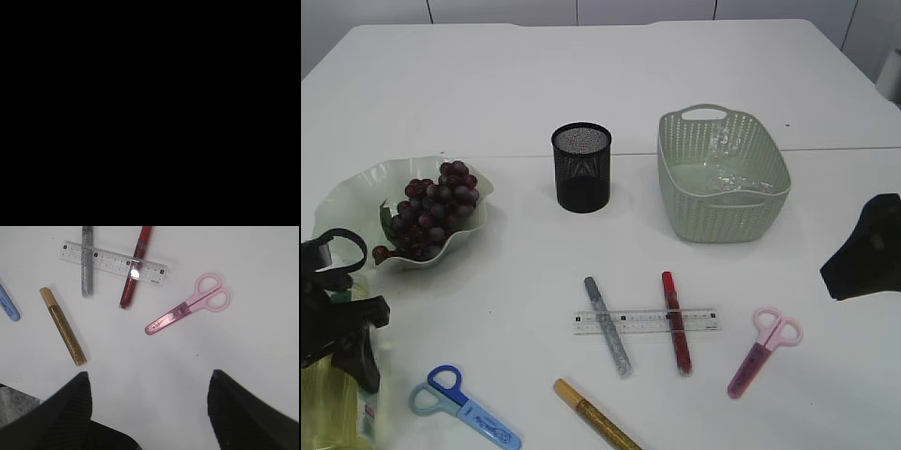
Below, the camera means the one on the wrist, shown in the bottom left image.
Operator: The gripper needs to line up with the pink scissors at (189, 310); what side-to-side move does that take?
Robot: It comes to 6.0 centimeters right.
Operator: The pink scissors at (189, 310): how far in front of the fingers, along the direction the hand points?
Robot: About 19.4 centimeters.
